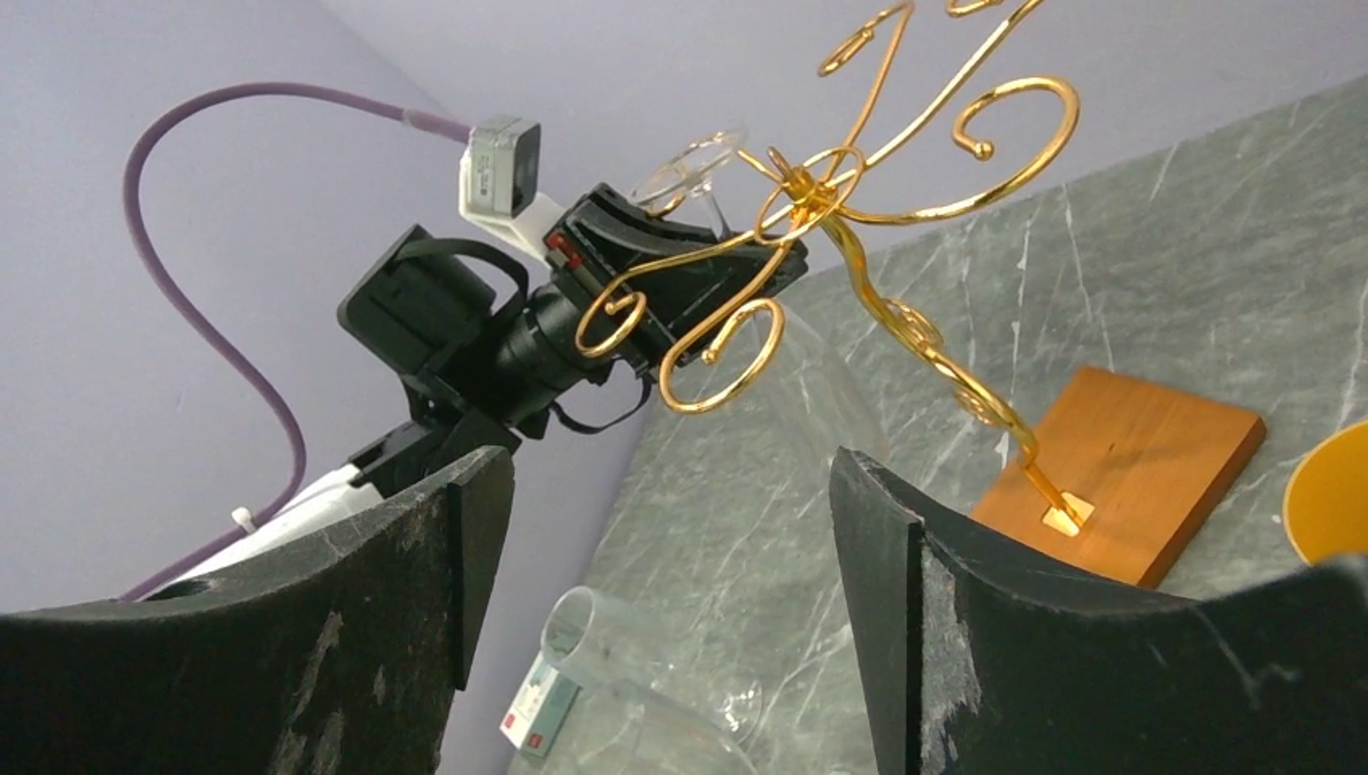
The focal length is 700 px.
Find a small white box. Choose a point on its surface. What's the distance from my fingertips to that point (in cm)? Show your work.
Where the fingertips would meet: pixel (669, 472), depth ≈ 14.9 cm
Small white box: pixel (539, 709), depth ≈ 70.9 cm
Ahead = object depth - fingertip depth = 70.9 - 14.9 = 56.0 cm
Right of the fingertips ≈ -15.4 cm
Down from the fingertips ≈ 31.2 cm
Straight-line distance = √(ahead² + right² + down²) = √(56.0² + (-15.4)² + 31.2²) = 65.9 cm
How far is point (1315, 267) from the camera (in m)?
0.456
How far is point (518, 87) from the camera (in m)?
0.797
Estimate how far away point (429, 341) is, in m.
0.377
